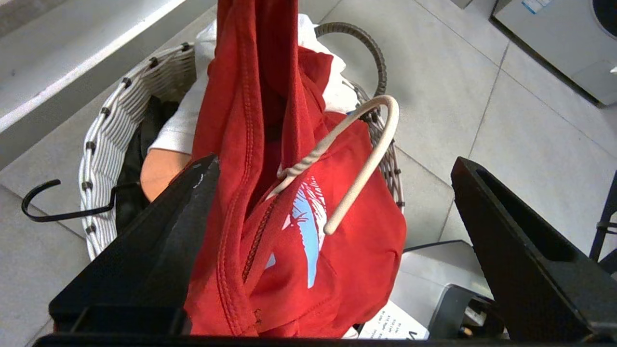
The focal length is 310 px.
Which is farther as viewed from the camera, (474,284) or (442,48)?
(442,48)

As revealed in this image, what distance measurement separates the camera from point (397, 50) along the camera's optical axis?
3.309 ft

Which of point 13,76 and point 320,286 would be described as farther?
point 13,76

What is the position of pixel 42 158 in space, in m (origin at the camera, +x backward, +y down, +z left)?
(-0.590, -0.032, 0.511)

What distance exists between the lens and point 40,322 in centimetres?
51.1

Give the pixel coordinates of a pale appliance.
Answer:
[555, 43]

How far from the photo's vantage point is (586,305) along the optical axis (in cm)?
6.4

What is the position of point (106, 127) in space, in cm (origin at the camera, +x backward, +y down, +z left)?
(-33.8, -5.3, 22.1)

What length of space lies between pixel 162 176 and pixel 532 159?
1.145 meters

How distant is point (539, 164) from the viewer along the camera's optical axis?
104.1cm

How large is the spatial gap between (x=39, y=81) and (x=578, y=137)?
1.594m

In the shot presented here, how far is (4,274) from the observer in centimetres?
51.7

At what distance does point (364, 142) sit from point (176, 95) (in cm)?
25.7

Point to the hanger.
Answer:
(375, 161)

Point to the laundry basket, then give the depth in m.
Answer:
(109,140), 0.345 m

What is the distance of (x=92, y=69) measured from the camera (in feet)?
2.006

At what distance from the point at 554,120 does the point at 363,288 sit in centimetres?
120.7

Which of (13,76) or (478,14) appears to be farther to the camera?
(478,14)

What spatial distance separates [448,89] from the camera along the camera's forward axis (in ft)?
3.358

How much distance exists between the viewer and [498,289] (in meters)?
0.090
